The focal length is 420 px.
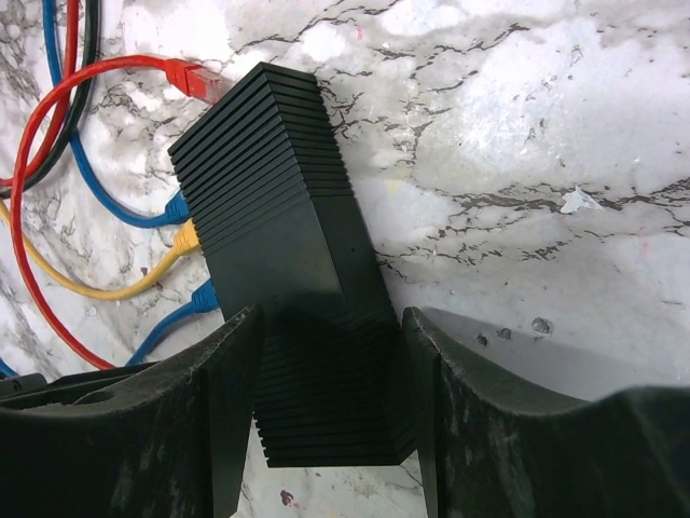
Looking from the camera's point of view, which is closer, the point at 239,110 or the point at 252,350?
the point at 252,350

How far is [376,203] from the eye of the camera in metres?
0.15

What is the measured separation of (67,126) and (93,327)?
5.63 inches

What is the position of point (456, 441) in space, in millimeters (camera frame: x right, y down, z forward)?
(19, 31, 73)

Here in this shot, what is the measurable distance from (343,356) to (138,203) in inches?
7.06

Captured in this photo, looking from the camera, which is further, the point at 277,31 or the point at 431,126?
the point at 277,31

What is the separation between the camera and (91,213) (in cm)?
28.9

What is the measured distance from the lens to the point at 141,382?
84mm

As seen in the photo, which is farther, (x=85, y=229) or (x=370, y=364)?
(x=85, y=229)

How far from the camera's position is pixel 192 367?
0.09 metres

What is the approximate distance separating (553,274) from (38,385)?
8.45 inches

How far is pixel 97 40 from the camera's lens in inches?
9.94

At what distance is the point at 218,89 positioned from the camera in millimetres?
191

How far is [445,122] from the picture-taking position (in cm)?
13.5

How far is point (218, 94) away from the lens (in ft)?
0.63

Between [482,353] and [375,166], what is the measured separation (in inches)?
2.92

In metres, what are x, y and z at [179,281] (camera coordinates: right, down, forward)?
(-0.095, 0.011, 0.237)
